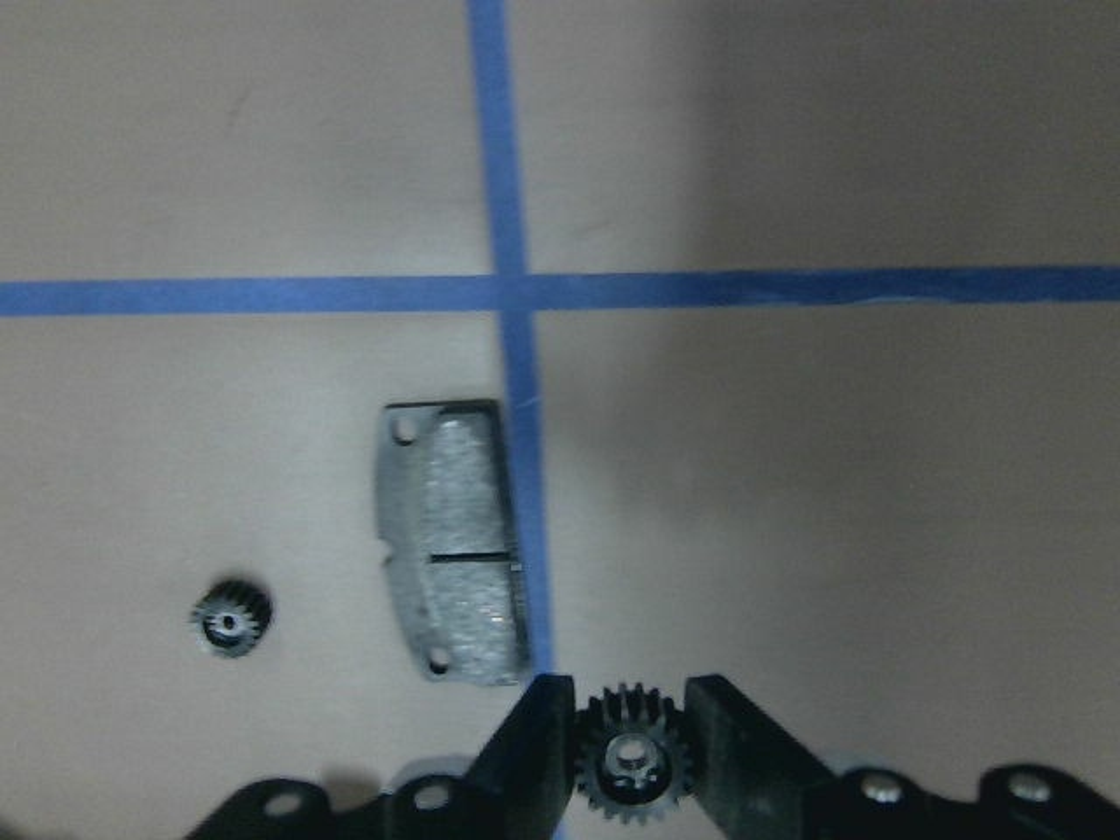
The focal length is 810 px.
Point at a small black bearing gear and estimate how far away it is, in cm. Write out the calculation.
Pixel: (231, 620)
Endpoints: (207, 593), (256, 641)
Apparent size = sqrt((256 - 207)^2 + (641 - 593)^2) = 69 px
Physical size ≈ 2.1 cm
Distance = focal length * physical size / apparent size = 810 * 2.1 / 69 = 24.7 cm
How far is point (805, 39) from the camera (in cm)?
20.6
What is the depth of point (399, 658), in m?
0.255
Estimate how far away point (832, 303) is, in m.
0.222
